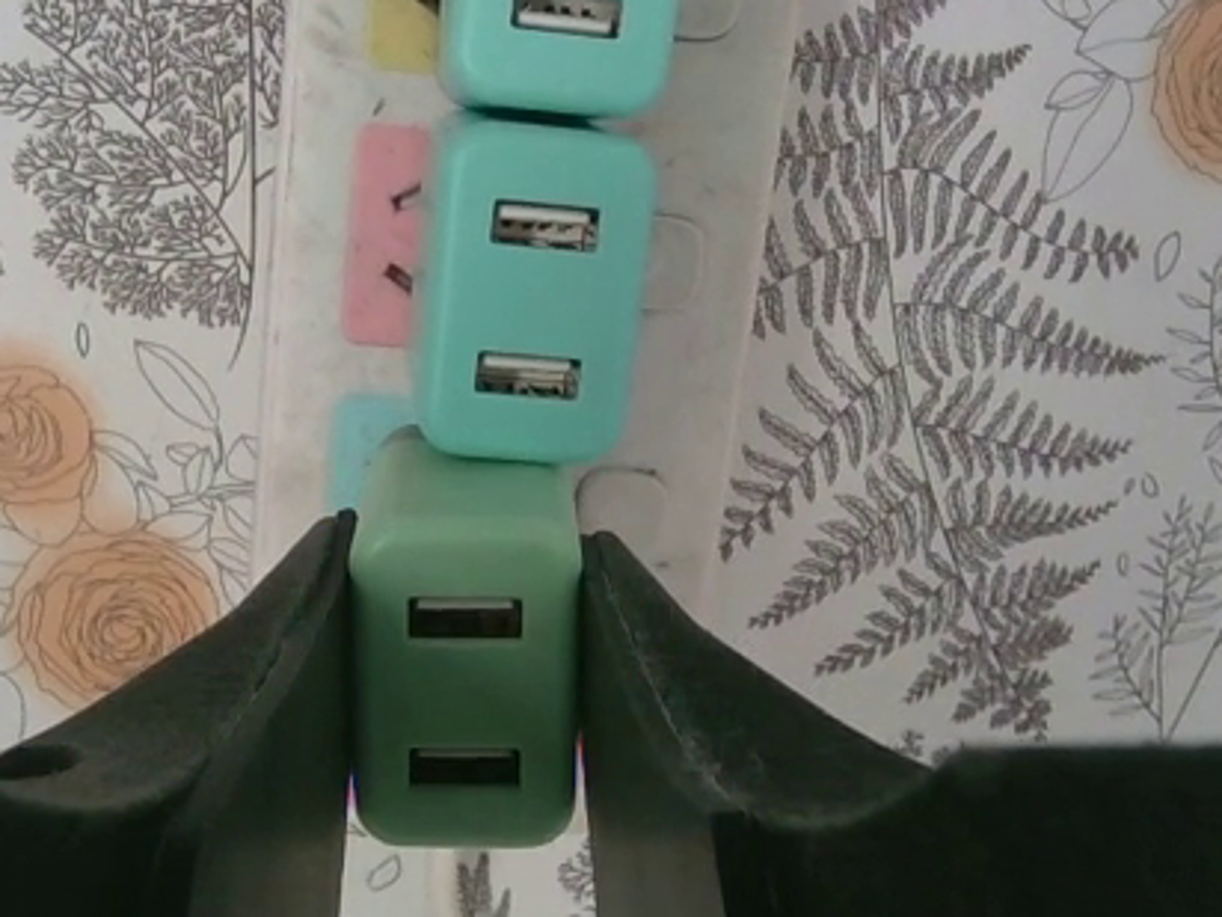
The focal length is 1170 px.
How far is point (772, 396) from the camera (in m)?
0.224
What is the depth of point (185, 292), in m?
0.209
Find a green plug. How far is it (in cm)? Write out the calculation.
Position in the image: (464, 722)
Opposite edges: (465, 461), (465, 847)
Size in pixels = 847 - 461 = 386 px
Physical size ~ 4.4 cm
Distance from the camera = focal length * physical size / size in pixels = 1170 * 4.4 / 386 = 13.3 cm
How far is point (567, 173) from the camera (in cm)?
13.4
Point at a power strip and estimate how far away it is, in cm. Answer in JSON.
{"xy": [553, 304], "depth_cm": 13.7}
